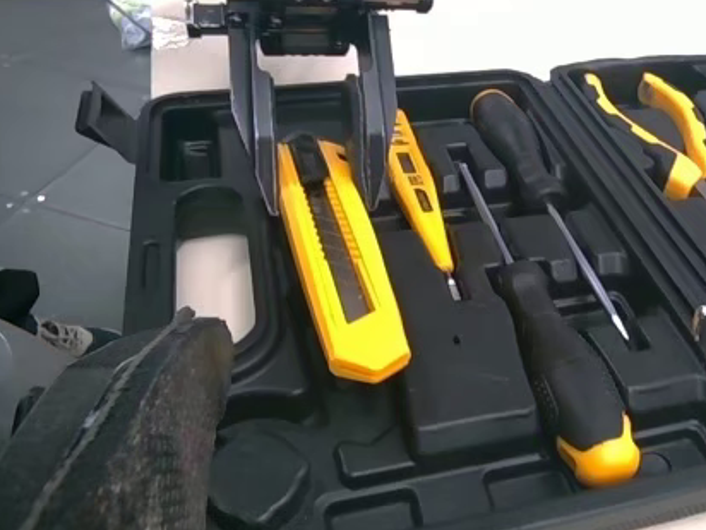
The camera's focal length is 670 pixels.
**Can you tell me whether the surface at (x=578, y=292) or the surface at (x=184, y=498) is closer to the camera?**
the surface at (x=184, y=498)

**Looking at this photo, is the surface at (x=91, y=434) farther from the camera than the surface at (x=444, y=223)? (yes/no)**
no

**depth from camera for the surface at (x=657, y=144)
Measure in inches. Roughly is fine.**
about 11 inches

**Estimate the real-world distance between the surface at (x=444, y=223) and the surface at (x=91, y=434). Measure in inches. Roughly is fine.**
about 8 inches

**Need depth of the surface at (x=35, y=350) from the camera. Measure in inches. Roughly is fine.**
about 18 inches

